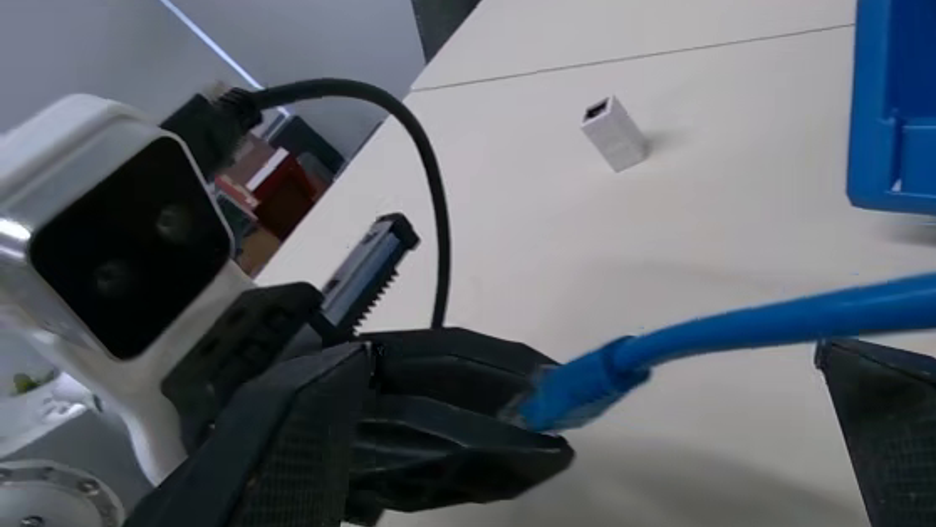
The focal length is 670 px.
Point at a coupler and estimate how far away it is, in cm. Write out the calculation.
Pixel: (613, 133)
Edges: (596, 147), (633, 121)
Size in pixels = sqrt((633 - 596)**2 + (147 - 121)**2) = 45 px
Actual size ~ 2.3 cm
Distance from the camera = focal length * actual size / size in pixels = 670 * 2.3 / 45 = 34.2 cm
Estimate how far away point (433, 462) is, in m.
0.129
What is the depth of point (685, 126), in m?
0.339
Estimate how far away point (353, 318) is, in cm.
17.5
